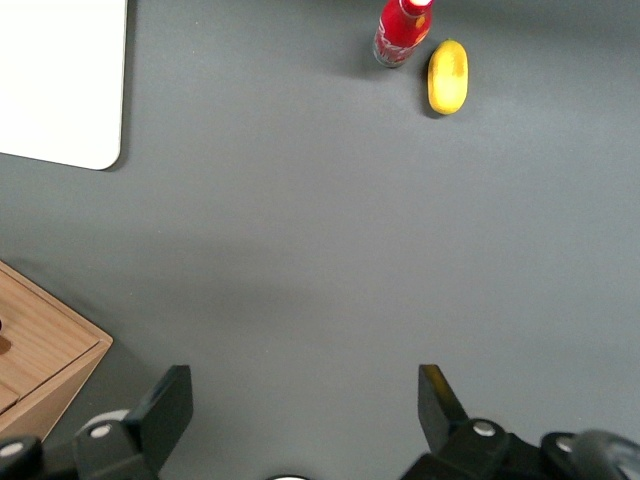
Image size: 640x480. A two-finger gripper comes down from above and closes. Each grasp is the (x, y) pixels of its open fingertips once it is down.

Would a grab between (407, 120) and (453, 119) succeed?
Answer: No

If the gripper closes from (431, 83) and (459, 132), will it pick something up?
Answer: No

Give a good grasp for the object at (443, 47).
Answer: [[417, 104], [468, 50]]

